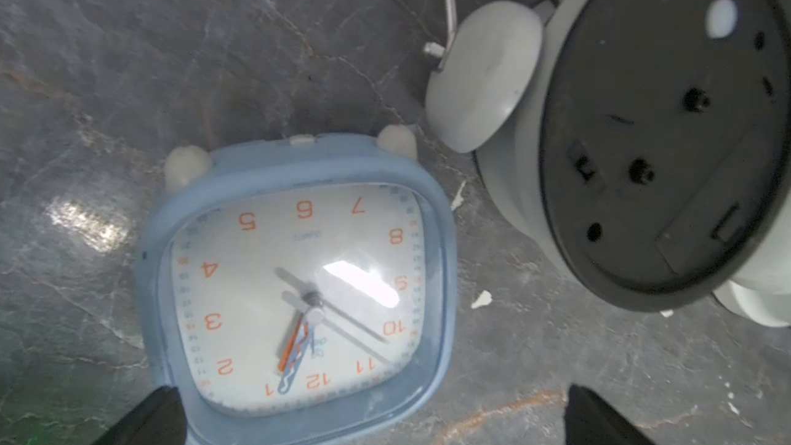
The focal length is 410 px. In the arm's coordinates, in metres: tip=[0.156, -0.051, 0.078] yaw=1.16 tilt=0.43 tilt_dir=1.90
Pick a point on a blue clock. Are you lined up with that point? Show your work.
Blue clock: at (298, 300)
Spot straight below the gripper: (339, 322)
Gap right in the image ≈ -0.012 m
Gap up in the image ≈ 0.009 m
Image right, in the arm's axes = (cos(yaw), sin(yaw)) = (cos(1.16), sin(1.16)) = (0.399, 0.917)
Image up, in the arm's axes = (-sin(yaw), cos(yaw)) = (-0.917, 0.399)
Move = gap right × image right + gap up × image up = -0.012 × (0.399, 0.917) + 0.009 × (-0.917, 0.399) = (-0.013, -0.007) m
New position = tip + move = (0.156, -0.051) + (-0.013, -0.007) = (0.143, -0.058) m
Distance to move = √((-0.013)² + (-0.007)²) = 0.015 m
Lined up (within 0.02 m)? 0.015 < 0.02, so yes
